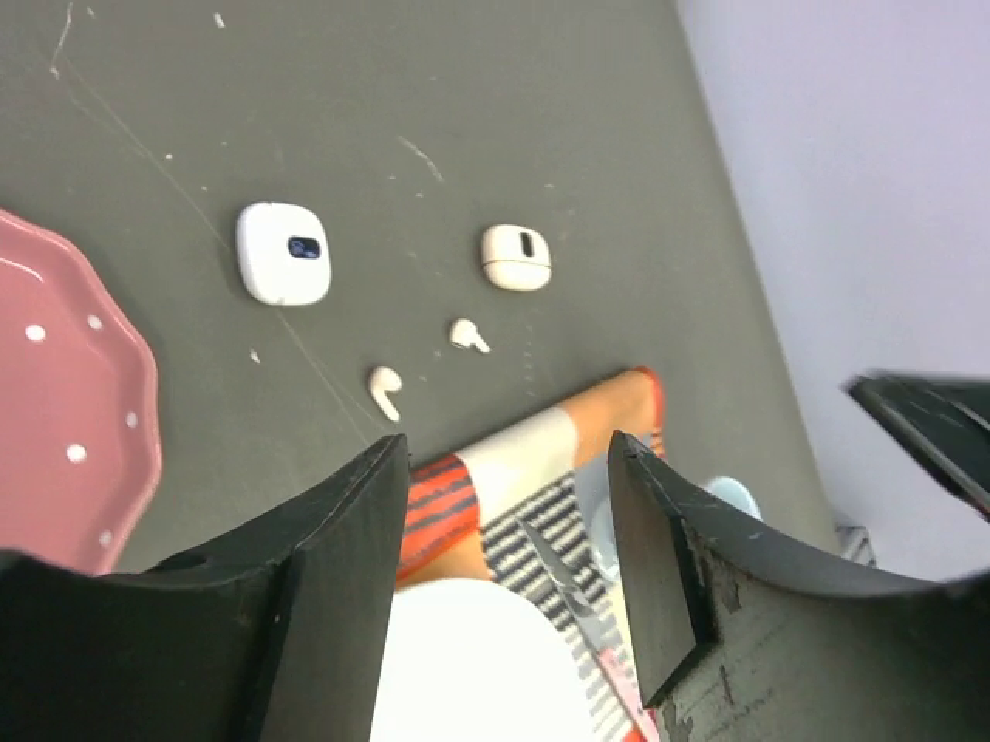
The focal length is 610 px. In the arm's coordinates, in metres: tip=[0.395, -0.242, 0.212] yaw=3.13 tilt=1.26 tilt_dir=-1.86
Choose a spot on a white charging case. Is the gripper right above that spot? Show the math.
White charging case: at (283, 251)
Where the gripper would land: (252, 499)
Gap right in the picture ≈ -0.007 m, ignoring height (the point only appears right of the landing spot because of the viewpoint)
Gap up in the picture ≈ 0.120 m
Picture right, in the arm's axes = (cos(yaw), sin(yaw)) = (cos(3.13), sin(3.13)) = (-1.000, 0.012)
Picture up, in the arm's axes = (-sin(yaw), cos(yaw)) = (-0.012, -1.000)
Move = gap right × picture right + gap up × picture up = -0.007 × (-1.000, 0.012) + 0.120 × (-0.012, -1.000) = (0.006, -0.120) m
Target = tip + move = (0.395, -0.242) + (0.006, -0.120) = (0.401, -0.362) m
Distance to move = √(0.006² + (-0.120)²) = 0.120 m
Lined up (within 0.02 m)? 0.120 ≥ 0.02, so no
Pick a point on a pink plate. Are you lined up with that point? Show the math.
Pink plate: at (81, 449)
Where the gripper would land: (252, 499)
Gap right in the picture ≈ -0.074 m
Gap up in the picture ≈ 0.015 m
Picture right, in the arm's axes = (cos(yaw), sin(yaw)) = (cos(3.13), sin(3.13)) = (-1.000, 0.012)
Picture up, in the arm's axes = (-sin(yaw), cos(yaw)) = (-0.012, -1.000)
Move = gap right × picture right + gap up × picture up = -0.074 × (-1.000, 0.012) + 0.015 × (-0.012, -1.000) = (0.074, -0.016) m
Target = tip + move = (0.395, -0.242) + (0.074, -0.016) = (0.469, -0.258) m
Distance to move = √(0.074² + (-0.016)²) = 0.076 m
Lined up (within 0.02 m)? 0.076 ≥ 0.02, so no
